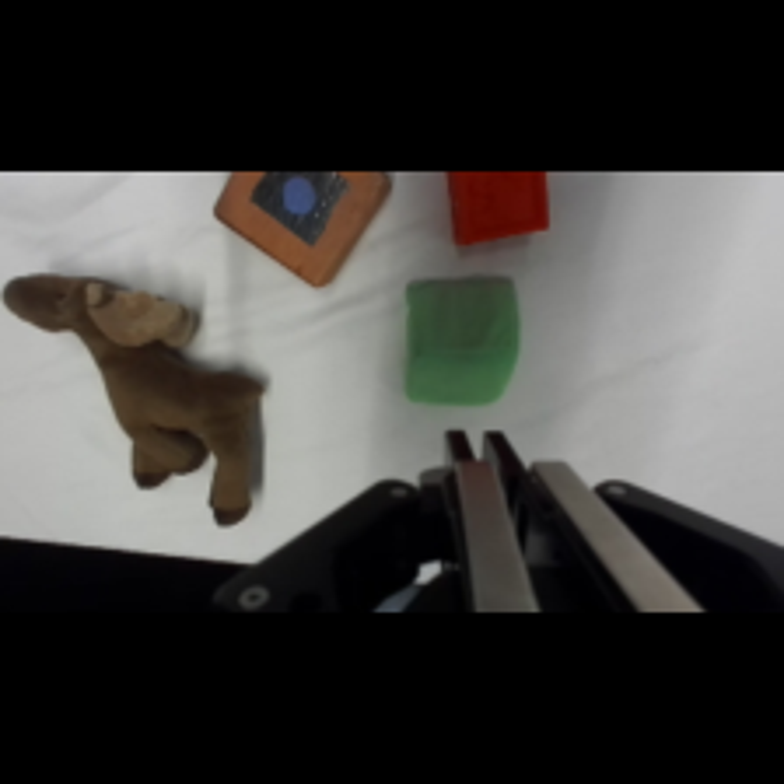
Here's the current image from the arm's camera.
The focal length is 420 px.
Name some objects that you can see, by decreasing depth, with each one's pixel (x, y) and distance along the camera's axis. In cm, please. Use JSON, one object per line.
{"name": "brown plush moose", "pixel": [173, 414], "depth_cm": 32.1}
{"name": "orange wooden block", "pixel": [309, 222], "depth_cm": 28.9}
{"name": "red block", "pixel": [484, 204], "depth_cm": 26.8}

